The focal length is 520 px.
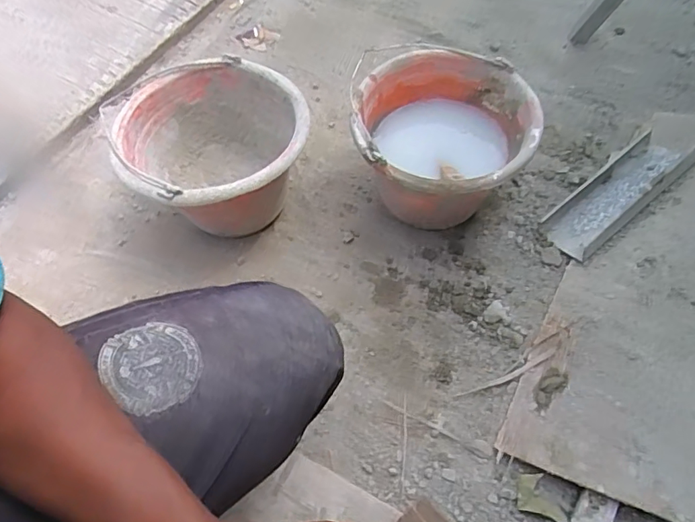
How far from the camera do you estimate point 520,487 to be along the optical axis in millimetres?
571

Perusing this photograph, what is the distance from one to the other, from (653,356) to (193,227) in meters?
0.635

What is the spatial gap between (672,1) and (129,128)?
1.076 metres

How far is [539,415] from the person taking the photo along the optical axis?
1.979ft

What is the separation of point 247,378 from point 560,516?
0.388 metres

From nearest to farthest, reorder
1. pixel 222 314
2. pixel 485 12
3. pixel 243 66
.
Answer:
1. pixel 222 314
2. pixel 243 66
3. pixel 485 12

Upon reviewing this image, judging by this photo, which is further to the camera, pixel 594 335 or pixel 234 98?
pixel 234 98

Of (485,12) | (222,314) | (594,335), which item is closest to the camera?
(222,314)

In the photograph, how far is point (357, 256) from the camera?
0.739 meters

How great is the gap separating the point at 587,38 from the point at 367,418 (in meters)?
0.815

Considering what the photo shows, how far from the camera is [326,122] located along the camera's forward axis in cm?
88.2

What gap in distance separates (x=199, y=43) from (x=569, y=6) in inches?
27.99

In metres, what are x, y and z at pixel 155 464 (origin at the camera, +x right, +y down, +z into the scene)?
(-0.111, 0.117, 0.301)

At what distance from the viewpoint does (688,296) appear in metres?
0.637

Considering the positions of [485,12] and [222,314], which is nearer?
[222,314]

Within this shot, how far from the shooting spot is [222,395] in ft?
1.230

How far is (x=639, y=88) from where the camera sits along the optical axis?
35.50 inches

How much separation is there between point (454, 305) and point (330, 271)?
17.5cm

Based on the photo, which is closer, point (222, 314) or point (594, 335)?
point (222, 314)

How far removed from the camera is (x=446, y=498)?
577 millimetres

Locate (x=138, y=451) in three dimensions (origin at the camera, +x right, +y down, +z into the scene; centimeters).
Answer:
(-12.1, 11.0, 30.2)

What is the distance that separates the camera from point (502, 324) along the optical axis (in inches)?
26.92

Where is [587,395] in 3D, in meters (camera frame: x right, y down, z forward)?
(0.277, 0.154, 0.600)
